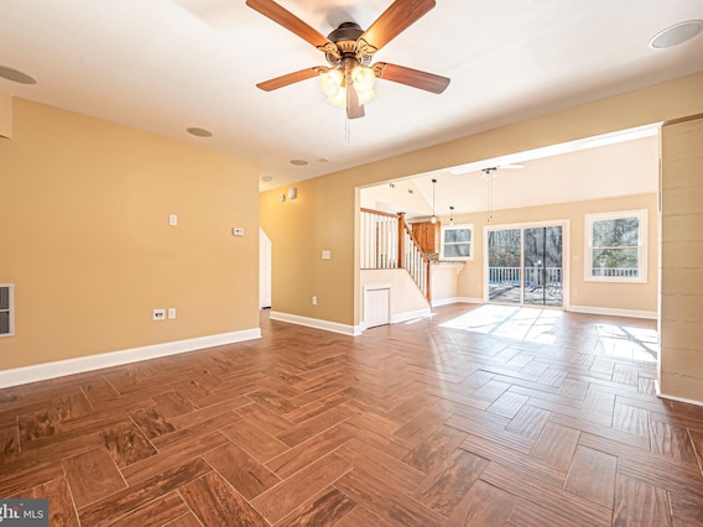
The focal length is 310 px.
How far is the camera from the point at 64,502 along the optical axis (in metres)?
1.41

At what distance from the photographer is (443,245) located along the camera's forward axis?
9045mm

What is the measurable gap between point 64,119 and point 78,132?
0.47 ft

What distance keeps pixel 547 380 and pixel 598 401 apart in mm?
458

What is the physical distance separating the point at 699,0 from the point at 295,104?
274 cm

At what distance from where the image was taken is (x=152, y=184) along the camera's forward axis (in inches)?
141

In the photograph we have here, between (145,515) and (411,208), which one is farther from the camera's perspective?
(411,208)

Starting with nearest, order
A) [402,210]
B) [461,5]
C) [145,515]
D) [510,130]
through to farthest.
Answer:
[145,515] → [461,5] → [510,130] → [402,210]

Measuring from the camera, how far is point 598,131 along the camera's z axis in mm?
2648

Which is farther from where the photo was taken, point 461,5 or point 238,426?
point 238,426

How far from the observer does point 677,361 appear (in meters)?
2.38

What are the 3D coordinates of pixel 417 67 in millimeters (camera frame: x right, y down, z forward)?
(510, -1493, 2311)

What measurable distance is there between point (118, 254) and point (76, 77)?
166 centimetres

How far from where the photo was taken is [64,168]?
305 centimetres

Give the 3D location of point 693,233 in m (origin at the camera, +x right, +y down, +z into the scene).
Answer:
(2.68, -0.24, 2.31)

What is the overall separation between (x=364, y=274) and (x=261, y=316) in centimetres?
258

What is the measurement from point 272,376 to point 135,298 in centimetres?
185

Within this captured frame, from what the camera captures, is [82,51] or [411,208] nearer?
[82,51]

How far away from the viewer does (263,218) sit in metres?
6.33

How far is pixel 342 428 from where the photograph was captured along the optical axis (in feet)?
6.62

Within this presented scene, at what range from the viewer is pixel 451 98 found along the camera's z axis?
8.87ft

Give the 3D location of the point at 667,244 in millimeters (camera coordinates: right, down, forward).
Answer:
(2575, -157, 2413)

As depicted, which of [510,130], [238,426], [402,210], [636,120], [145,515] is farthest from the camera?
[402,210]
